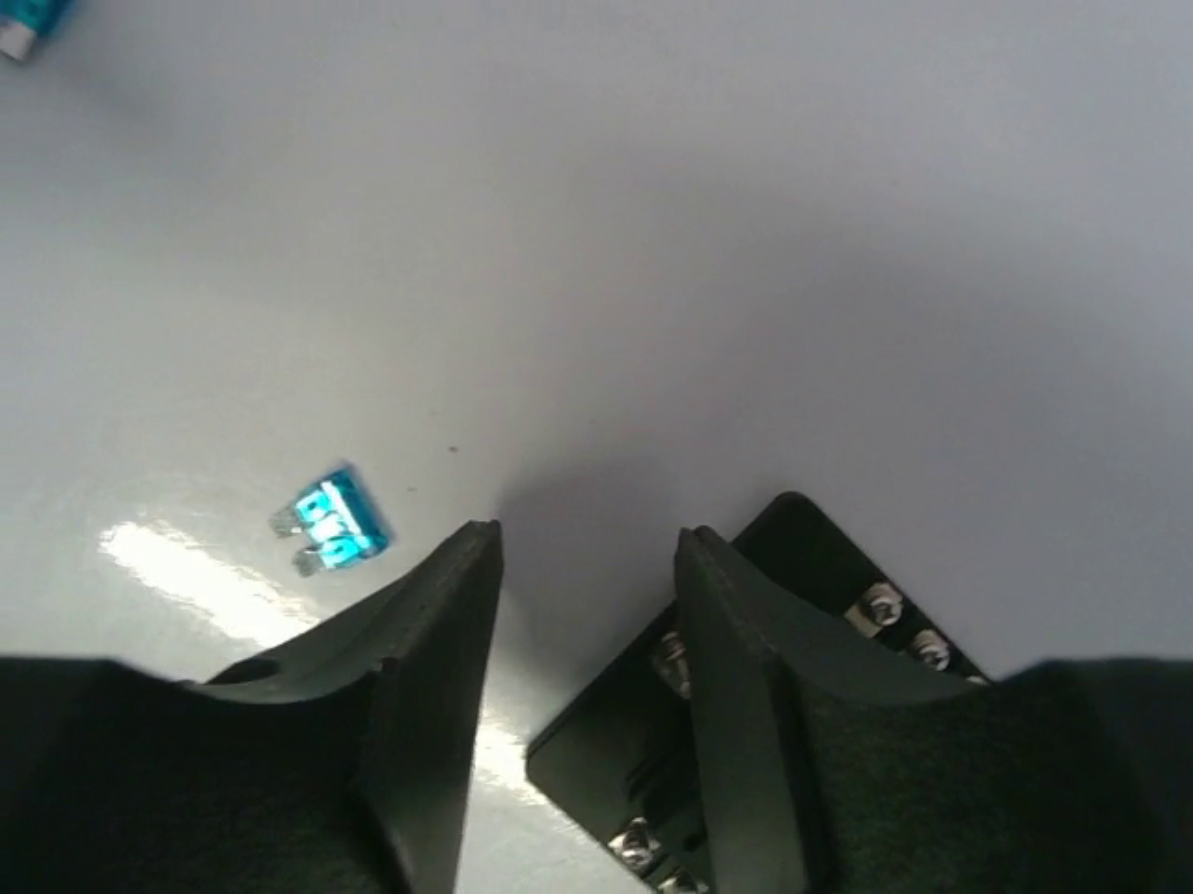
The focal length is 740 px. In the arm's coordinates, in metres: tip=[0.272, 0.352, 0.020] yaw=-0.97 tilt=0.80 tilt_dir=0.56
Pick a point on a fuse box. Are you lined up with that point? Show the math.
Fuse box: pixel (821, 568)
Going straight down, the gripper lands at: (573, 535)
Error right in the image ≈ 0.052 m
Error up in the image ≈ -0.007 m
Image right, in the arm's axes = (cos(yaw), sin(yaw)) = (cos(-0.97), sin(-0.97)) = (0.565, -0.825)
Image up, in the arm's axes = (-sin(yaw), cos(yaw)) = (0.825, 0.565)
Move = error right × image right + error up × image up = 0.052 × (0.565, -0.825) + (-0.007) × (0.825, 0.565) = (0.024, -0.047) m
New position = tip + move = (0.272, 0.352) + (0.024, -0.047) = (0.296, 0.305) m
Length of the move = √(0.024² + (-0.047)²) = 0.053 m
Lined up (within 0.02 m)? 0.053 ≥ 0.02, so no
